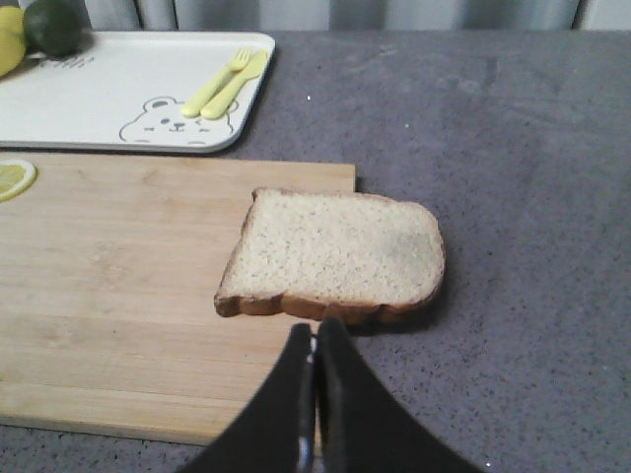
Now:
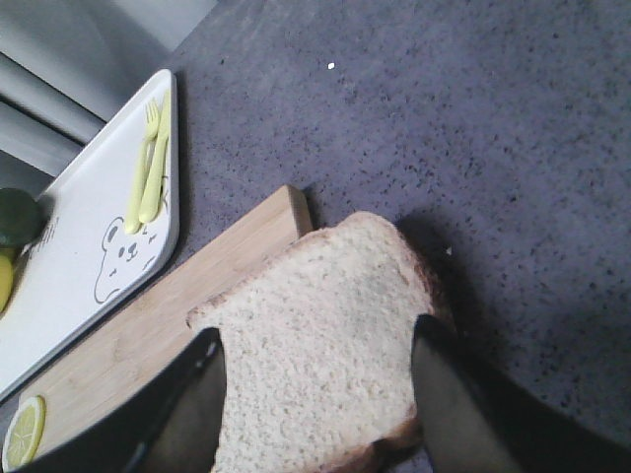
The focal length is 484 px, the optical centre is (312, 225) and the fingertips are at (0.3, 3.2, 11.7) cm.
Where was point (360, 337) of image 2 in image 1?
[392, 258]
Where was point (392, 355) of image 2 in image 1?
[409, 274]
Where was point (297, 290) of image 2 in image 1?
[356, 217]
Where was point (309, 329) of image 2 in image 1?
[357, 239]
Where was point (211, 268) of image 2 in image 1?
[269, 175]
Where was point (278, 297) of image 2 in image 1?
[339, 214]
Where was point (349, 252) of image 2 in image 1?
[401, 218]
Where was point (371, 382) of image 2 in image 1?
[390, 280]
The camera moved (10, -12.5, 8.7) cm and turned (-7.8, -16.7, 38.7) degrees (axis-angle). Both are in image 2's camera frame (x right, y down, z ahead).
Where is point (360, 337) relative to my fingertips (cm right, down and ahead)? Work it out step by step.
In image 1: (392, 258)
Lens distortion: small
With the camera's turn undone = (392, 258) rotated by (7.8, 16.7, -38.7) degrees = (520, 84)
Disparity in y = 84 − 337 = -253 px
Pixels from centre = 84 − 225 = -141 px
Depth = (focal length × move down − pixels from centre × move ahead) ÷ disparity = (484 × (-12.5) − (-141) × 8.7) ÷ (-253) = (-6050 − (-1226.7)) ÷ (-253) = -4823.3 ÷ (-253) = 19.1 cm
Right of the camera = (x − centre x) × depth ÷ focal length = (360 − 312) × 19.1 ÷ 484 = 1.9 cm
Down from the camera = (y − centre y) × depth ÷ focal length = (337 − 225) × 19.1 ÷ 484 = 4.4 cm
Offset = (right, down, depth) − fingertips = (1.9, 4.4, 19.1) − (0.3, 3.2, 11.7) = (1.6, 1.2, 7.4) cm
Between the fingers? no
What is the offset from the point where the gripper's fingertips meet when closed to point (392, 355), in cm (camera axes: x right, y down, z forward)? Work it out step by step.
In image 1: (409, 274)
Lens distortion: small
With the camera's turn undone = (409, 274) rotated by (7.8, 16.7, -38.7) degrees = (548, 85)
Disparity in y = 85 − 355 = -270 px
Pixels from centre = 85 − 225 = -140 px
Depth = (focal length × move down − pixels from centre × move ahead) ÷ disparity = (484 × (-12.5) − (-140) × 8.7) ÷ (-270) = (-6050 − (-1218)) ÷ (-270) = -4832 ÷ (-270) = 17.9 cm
Right of the camera = (x − centre x) × depth ÷ focal length = (392 − 312) × 17.9 ÷ 484 = 3.0 cm
Down from the camera = (y − centre y) × depth ÷ focal length = (355 − 225) × 17.9 ÷ 484 = 4.8 cm
Offset = (right, down, depth) − fingertips = (3.0, 4.8, 17.9) − (0.3, 3.2, 11.7) = (2.7, 1.6, 6.2) cm
Between the fingers? no
